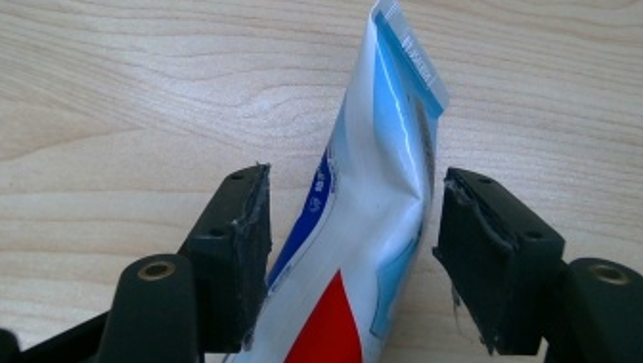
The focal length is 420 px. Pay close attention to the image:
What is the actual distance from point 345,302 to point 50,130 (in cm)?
12.3

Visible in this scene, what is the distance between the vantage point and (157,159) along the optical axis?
0.474ft

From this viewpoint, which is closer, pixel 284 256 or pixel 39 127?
pixel 284 256

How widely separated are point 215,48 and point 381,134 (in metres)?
0.09

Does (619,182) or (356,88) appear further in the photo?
(619,182)

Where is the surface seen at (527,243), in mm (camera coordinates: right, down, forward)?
(35, 11, 70)

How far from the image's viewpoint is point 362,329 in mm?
93

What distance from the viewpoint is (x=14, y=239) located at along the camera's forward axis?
137 mm

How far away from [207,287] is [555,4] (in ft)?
0.55

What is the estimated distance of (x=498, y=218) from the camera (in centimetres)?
7.8

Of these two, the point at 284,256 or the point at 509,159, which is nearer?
the point at 284,256

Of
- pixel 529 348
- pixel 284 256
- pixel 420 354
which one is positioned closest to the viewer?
pixel 529 348

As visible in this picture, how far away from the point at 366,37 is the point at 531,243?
0.06m

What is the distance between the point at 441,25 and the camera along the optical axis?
0.16 m

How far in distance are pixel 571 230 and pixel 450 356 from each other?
0.06m

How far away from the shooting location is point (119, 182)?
0.14 metres

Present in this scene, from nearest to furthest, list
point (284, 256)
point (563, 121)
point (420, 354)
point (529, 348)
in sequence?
1. point (529, 348)
2. point (284, 256)
3. point (420, 354)
4. point (563, 121)

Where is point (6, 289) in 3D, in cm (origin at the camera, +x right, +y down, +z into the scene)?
(-10.1, 3.5, 13.3)

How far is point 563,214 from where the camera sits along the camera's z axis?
0.460 feet

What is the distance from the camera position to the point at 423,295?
0.13 m

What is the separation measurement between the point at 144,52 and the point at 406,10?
3.97 inches

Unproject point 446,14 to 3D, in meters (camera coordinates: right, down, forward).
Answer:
(0.048, -0.065, 0.160)

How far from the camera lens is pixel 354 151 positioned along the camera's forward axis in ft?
0.36
